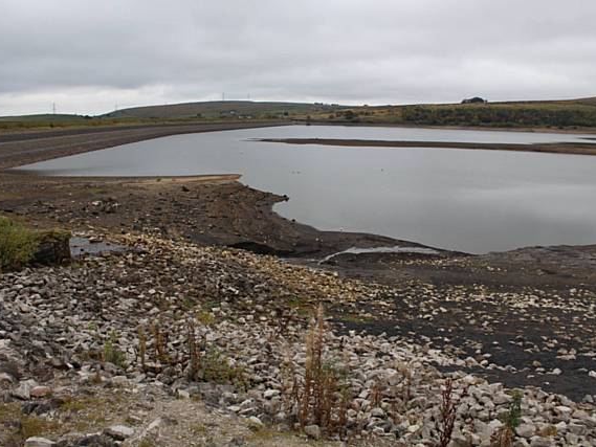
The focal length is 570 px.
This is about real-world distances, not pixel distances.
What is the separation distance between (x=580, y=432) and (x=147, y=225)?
17.4 meters

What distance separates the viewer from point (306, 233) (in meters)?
25.4

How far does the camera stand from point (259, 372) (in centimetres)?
811

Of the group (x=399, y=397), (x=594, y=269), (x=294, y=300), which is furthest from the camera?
(x=594, y=269)

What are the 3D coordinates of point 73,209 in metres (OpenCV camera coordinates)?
(-8.81, -0.53, 22.41)

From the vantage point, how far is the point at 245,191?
34.0 m

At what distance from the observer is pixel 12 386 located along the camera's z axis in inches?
244

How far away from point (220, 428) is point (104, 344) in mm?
3116

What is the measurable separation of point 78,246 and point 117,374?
901 cm

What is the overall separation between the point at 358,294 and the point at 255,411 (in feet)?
26.8

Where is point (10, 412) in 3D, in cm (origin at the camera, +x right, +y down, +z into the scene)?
(-282, 186, 559)

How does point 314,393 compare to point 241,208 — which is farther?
point 241,208

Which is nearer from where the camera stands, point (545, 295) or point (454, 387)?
point (454, 387)

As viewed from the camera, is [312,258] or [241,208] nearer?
[312,258]

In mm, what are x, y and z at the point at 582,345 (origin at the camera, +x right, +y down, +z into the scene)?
(5536, 2382, 11236)

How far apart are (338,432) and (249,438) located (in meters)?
1.04

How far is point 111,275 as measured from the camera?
1252 centimetres

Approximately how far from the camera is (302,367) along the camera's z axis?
841 cm

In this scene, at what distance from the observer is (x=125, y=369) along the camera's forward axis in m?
7.62

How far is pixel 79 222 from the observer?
20054mm

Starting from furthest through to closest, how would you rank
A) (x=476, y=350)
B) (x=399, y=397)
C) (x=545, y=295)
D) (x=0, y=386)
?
(x=545, y=295) → (x=476, y=350) → (x=399, y=397) → (x=0, y=386)

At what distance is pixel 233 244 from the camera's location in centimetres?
2132

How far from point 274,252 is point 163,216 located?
5177 mm
